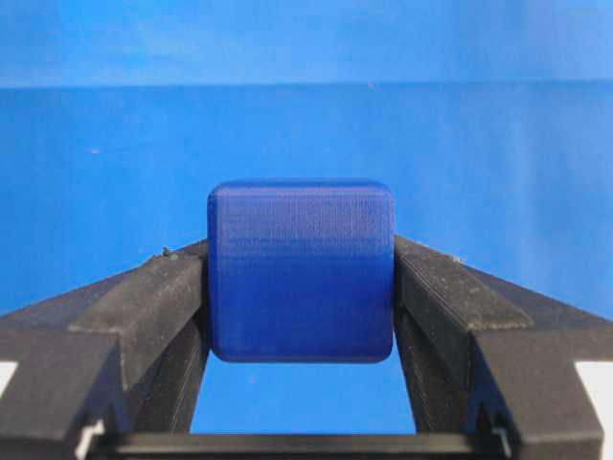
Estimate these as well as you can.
The depth of the blue block is 0.14 m.
The physical width of the blue block comes out to 0.04 m.
